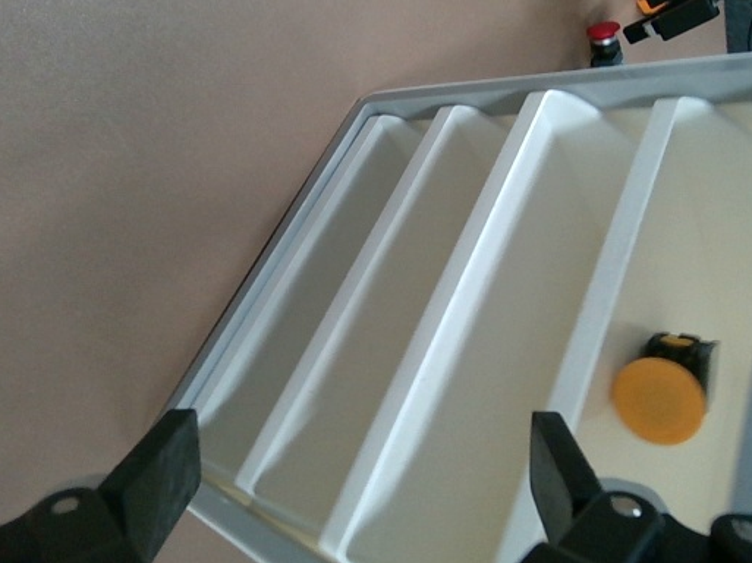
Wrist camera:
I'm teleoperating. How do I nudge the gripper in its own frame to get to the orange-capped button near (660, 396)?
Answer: 13.3 centimeters to the right / 2.6 centimeters down / 10.1 centimeters forward
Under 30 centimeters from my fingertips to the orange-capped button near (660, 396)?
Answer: yes
